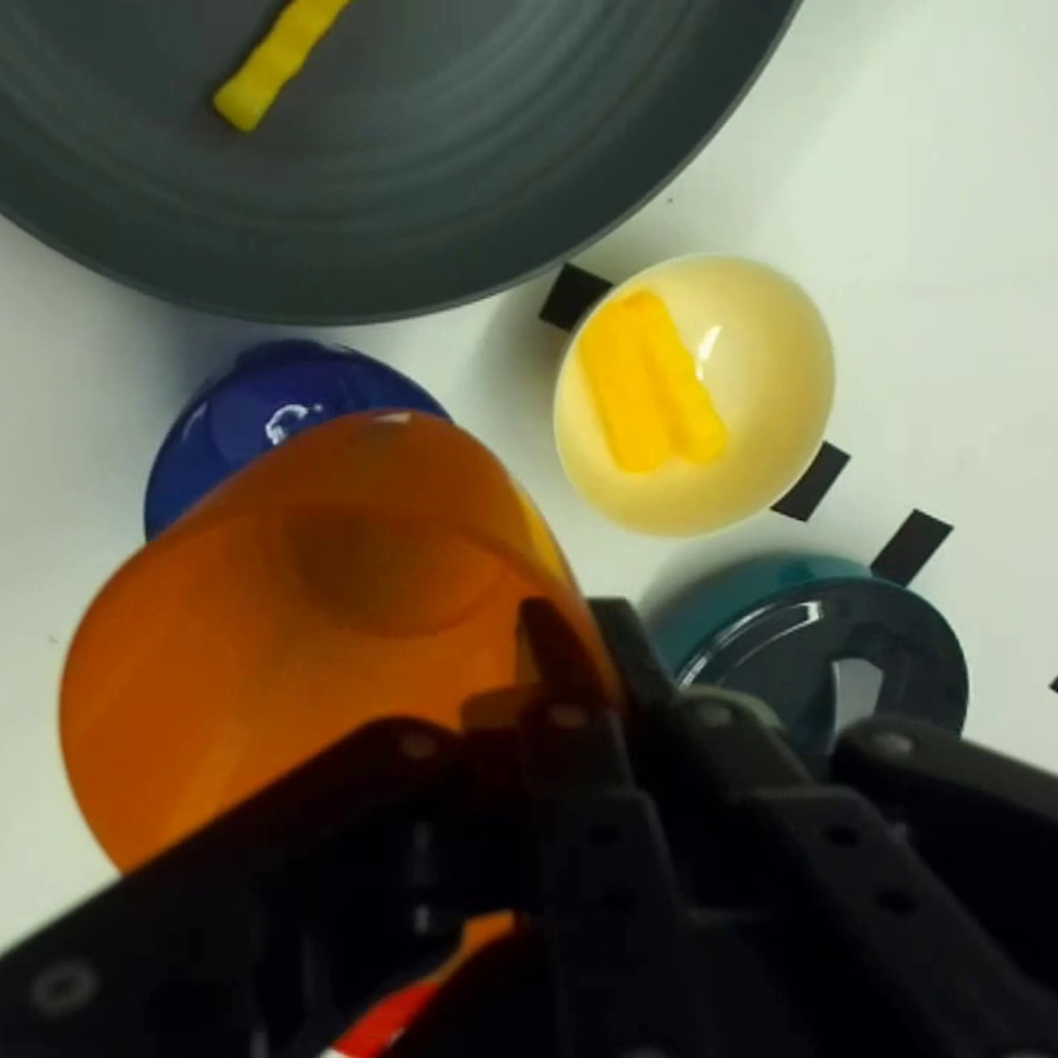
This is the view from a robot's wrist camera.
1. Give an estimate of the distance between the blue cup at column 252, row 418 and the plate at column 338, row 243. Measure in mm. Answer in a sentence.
Going straight from the blue cup at column 252, row 418 to the plate at column 338, row 243 covers 73 millimetres.
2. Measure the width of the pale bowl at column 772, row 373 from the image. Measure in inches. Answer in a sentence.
The true width of the pale bowl at column 772, row 373 is 3.1 inches.
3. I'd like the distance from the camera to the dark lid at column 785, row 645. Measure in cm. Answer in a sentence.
The distance from the camera to the dark lid at column 785, row 645 is 34.8 centimetres.
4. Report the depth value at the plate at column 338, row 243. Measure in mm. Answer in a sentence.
From the lens, the plate at column 338, row 243 is about 289 millimetres away.
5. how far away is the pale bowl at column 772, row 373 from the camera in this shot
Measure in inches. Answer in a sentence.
The camera is separated from the pale bowl at column 772, row 373 by 12.5 inches.
